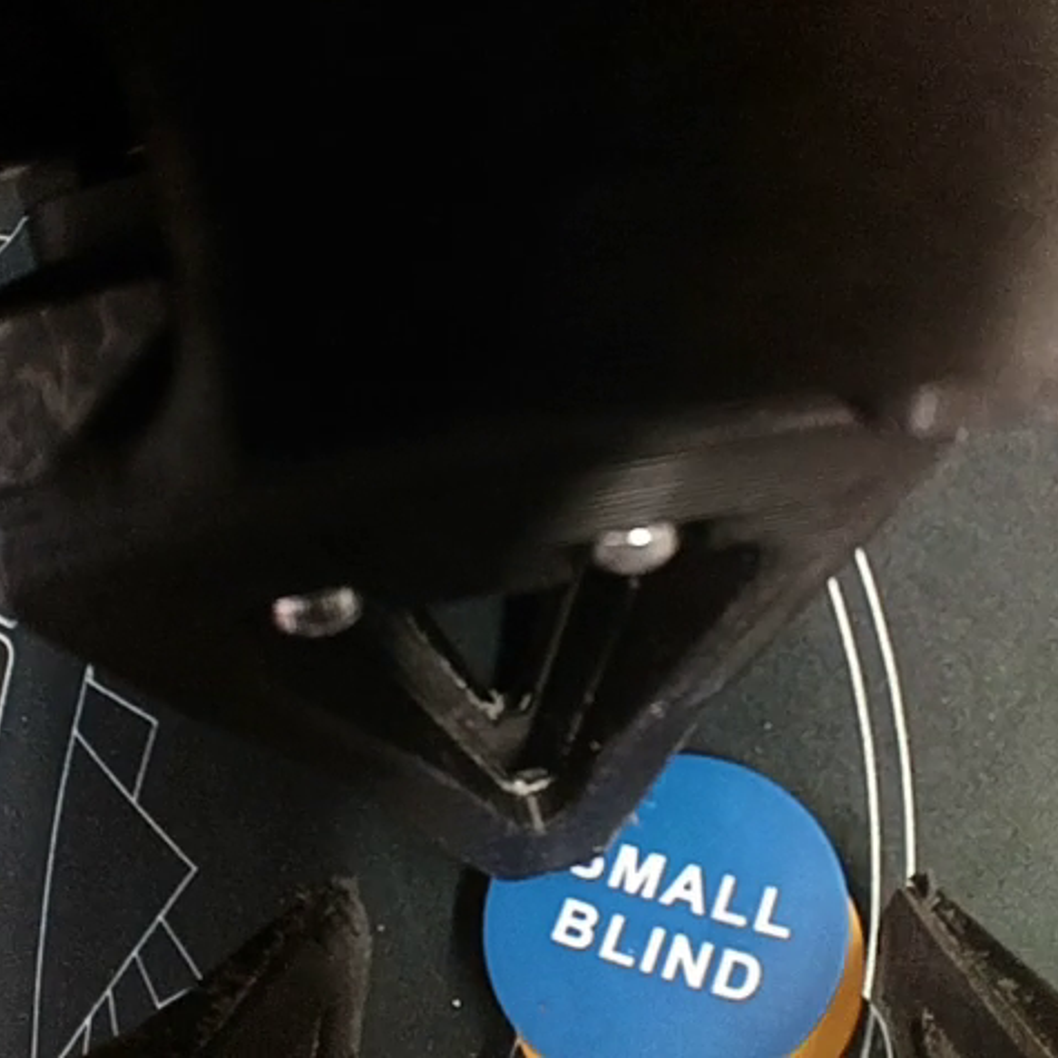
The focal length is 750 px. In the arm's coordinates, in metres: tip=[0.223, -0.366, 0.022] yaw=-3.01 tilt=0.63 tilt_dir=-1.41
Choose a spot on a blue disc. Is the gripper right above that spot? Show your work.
Blue disc: at (673, 927)
Spot straight below the gripper: (622, 929)
Error right in the picture ≈ 0.006 m
Error up in the picture ≈ 0.002 m
Picture right, in the arm's axes = (cos(yaw), sin(yaw)) = (cos(-3.01), sin(-3.01)) = (-0.991, -0.131)
Picture up, in the arm's axes = (-sin(yaw), cos(yaw)) = (0.131, -0.991)
Move = error right × picture right + error up × picture up = 0.006 × (-0.991, -0.131) + 0.002 × (0.131, -0.991) = (-0.006, -0.003) m
Target = tip + move = (0.223, -0.366) + (-0.006, -0.003) = (0.217, -0.369) m
Distance to move = √((-0.006)² + (-0.003)²) = 0.007 m
Lined up (within 0.02 m)? 0.007 < 0.02, so yes
